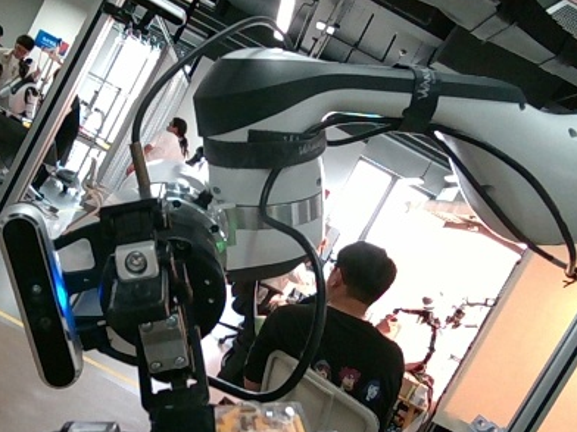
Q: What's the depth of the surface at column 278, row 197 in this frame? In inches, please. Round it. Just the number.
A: 16
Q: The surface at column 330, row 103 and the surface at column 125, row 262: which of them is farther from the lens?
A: surface at column 330, row 103
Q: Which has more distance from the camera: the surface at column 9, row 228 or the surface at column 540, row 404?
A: surface at column 540, row 404
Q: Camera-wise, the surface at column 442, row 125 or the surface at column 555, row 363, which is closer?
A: surface at column 442, row 125
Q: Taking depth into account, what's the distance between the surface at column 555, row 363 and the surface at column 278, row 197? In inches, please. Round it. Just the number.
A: 45
